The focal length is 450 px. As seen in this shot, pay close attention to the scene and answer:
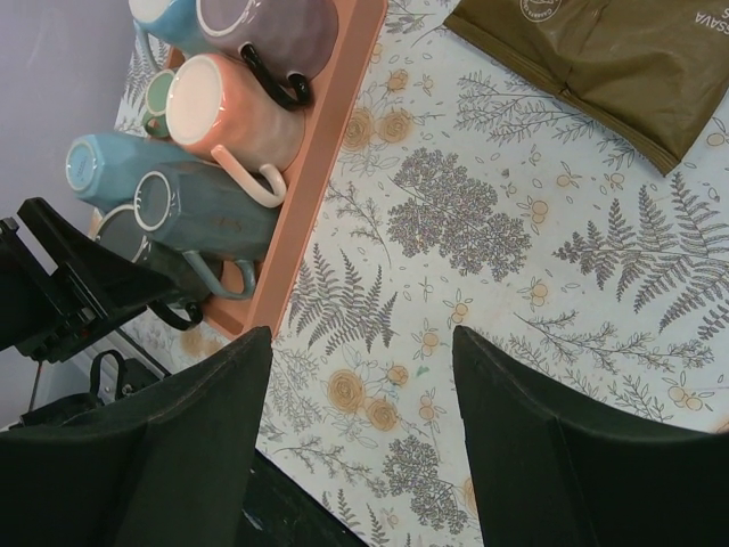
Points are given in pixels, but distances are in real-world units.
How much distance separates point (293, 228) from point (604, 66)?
0.879 ft

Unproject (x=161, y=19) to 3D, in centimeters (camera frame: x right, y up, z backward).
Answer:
(-17.5, 22.3, -38.1)

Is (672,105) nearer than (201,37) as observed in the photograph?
Yes

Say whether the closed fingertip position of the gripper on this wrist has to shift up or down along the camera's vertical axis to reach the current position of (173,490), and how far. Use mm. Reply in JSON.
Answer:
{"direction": "down", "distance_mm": 17}

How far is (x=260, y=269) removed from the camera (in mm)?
428

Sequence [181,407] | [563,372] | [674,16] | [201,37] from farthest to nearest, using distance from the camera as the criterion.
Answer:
[201,37]
[563,372]
[674,16]
[181,407]

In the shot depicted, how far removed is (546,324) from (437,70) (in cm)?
21.9

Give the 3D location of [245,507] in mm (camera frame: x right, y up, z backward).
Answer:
(-128, -245, -476)

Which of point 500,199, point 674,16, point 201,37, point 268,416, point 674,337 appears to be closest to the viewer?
point 674,16

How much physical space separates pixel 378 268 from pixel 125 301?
0.663ft

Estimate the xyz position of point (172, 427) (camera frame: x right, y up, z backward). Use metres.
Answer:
(-0.033, -0.025, -0.075)

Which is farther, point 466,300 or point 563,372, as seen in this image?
point 466,300

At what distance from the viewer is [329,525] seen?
1.382 ft

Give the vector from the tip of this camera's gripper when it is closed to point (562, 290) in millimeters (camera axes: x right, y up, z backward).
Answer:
(141, 11, -167)

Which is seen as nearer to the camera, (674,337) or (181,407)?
(181,407)

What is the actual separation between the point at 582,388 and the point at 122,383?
528mm

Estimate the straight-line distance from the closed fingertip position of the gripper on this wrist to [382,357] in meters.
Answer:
0.247

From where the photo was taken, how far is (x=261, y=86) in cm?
36.3

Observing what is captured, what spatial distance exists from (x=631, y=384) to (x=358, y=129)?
295 millimetres

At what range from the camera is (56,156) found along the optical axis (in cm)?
60.1

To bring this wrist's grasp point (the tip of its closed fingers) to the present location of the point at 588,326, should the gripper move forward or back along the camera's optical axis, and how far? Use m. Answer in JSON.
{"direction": "forward", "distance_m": 0.159}

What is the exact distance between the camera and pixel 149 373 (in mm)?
557

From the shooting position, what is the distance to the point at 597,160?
305 millimetres

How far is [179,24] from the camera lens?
1.268ft

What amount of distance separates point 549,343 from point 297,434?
0.254 m

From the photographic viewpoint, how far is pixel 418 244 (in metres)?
0.373

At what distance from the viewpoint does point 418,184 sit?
0.373 metres
